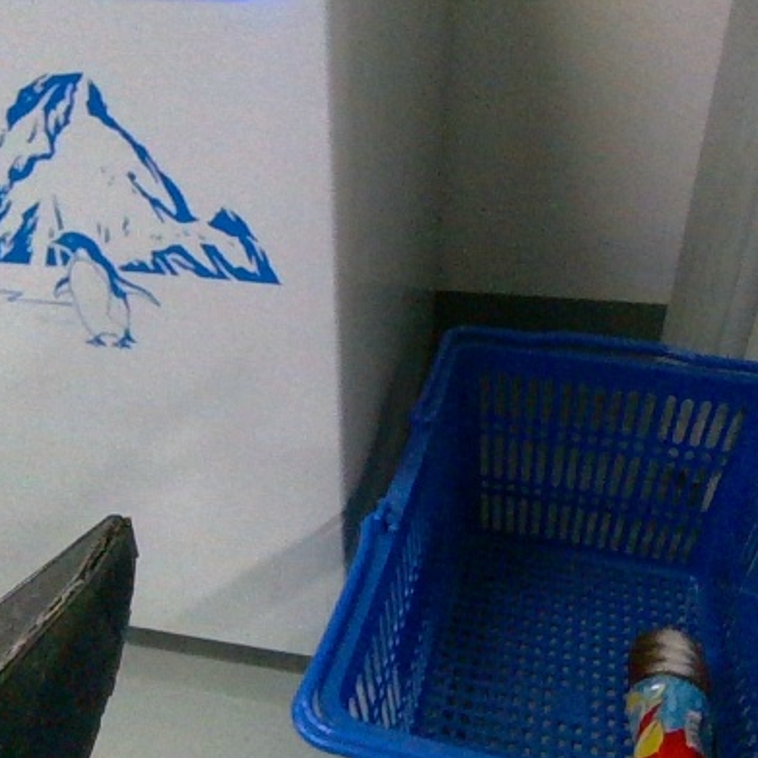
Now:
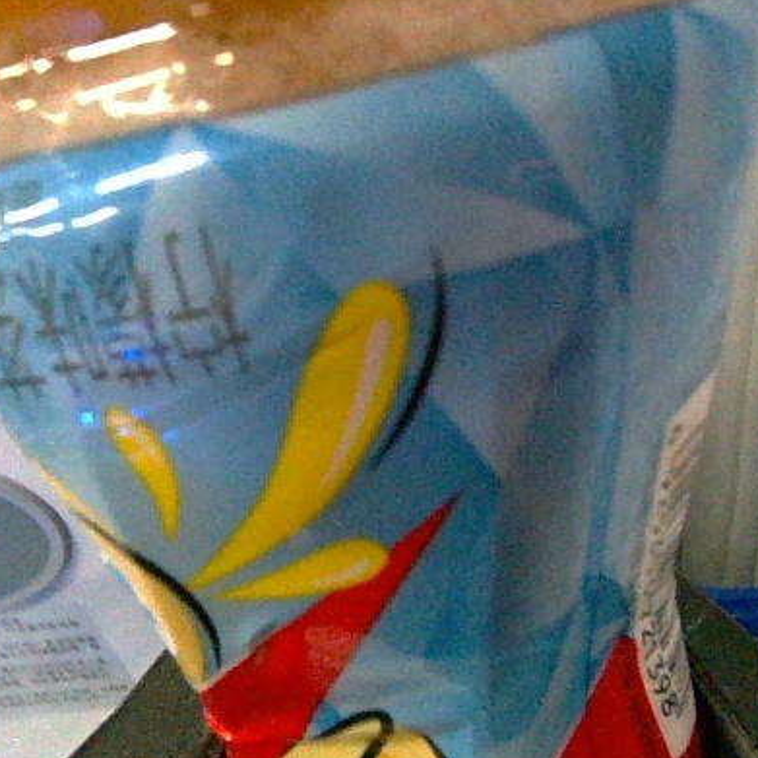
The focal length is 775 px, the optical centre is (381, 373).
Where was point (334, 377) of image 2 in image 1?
out of view
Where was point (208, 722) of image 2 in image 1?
moved
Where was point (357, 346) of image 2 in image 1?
out of view
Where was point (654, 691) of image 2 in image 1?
moved
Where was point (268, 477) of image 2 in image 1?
out of view
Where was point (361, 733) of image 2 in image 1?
out of view
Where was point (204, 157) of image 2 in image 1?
out of view
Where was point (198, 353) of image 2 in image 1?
out of view
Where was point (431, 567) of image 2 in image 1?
out of view
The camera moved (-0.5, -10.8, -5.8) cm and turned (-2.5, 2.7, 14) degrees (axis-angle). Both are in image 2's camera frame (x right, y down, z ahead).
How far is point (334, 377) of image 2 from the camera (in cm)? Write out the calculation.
Same point in image 1: out of view, so can't triangulate
Depth ≈ 5.6 cm
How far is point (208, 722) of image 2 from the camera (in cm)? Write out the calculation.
Same point in image 1: it moved, so can't triangulate
Depth ≈ 6.6 cm
